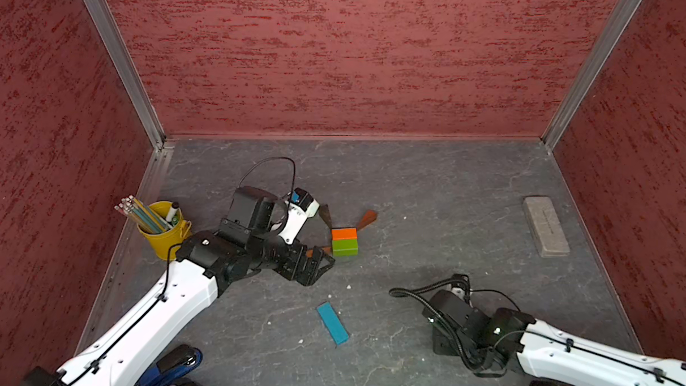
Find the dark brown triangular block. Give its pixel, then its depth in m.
(325, 215), 1.035 m
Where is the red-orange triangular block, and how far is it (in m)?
(369, 216), 1.038 m
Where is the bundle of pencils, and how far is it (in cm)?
(146, 217), 89.1 cm
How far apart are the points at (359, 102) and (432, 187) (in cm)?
31.1
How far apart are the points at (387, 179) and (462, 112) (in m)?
0.295
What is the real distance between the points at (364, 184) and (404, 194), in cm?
11.4
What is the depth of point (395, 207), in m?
1.076
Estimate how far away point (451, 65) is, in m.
1.058
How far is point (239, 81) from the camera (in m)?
1.095
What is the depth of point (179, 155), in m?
1.200
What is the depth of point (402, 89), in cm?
111.9
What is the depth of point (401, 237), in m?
1.025
